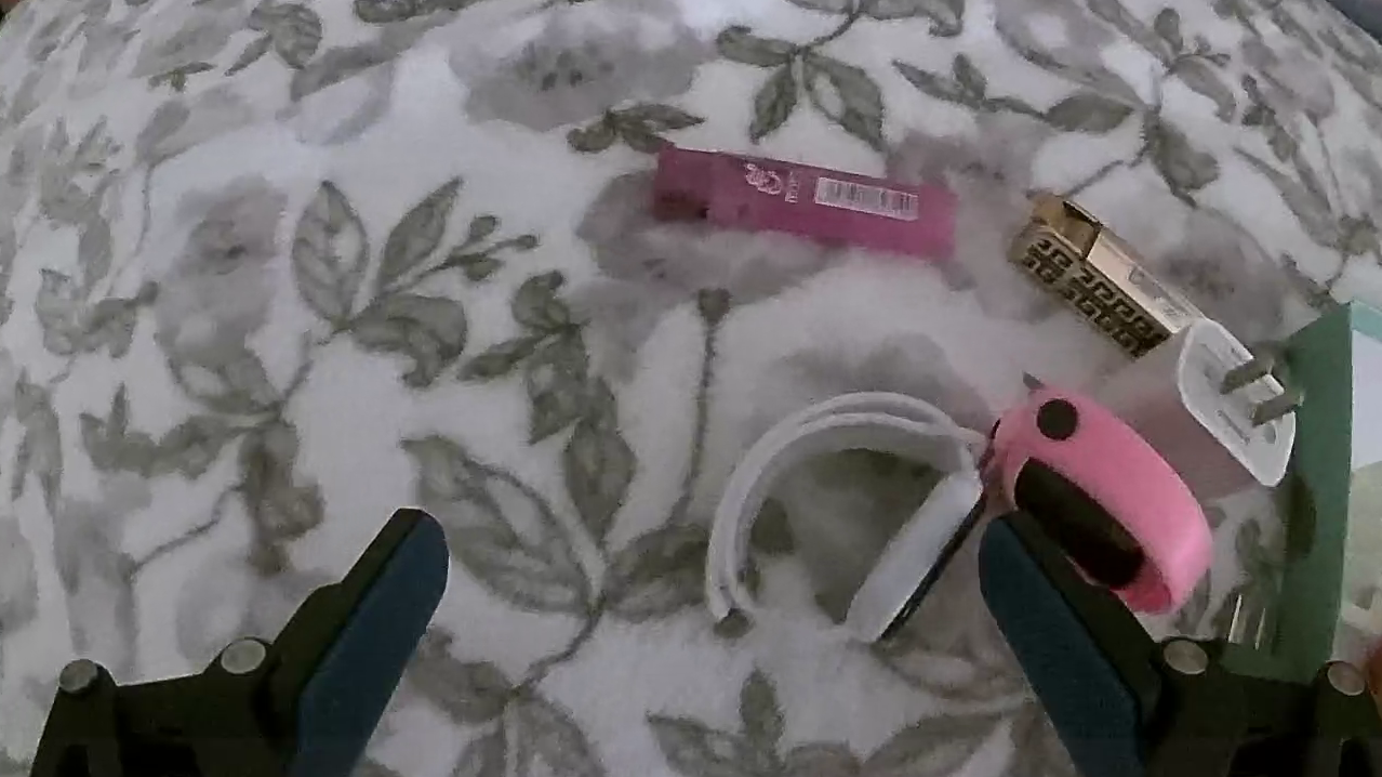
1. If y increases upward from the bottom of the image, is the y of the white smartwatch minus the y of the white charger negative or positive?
Negative.
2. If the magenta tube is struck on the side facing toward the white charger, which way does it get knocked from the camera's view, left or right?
Left.
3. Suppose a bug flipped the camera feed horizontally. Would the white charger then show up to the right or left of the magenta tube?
Left.
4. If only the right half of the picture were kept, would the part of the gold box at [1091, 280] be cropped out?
No.
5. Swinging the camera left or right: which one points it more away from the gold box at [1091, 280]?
Left.
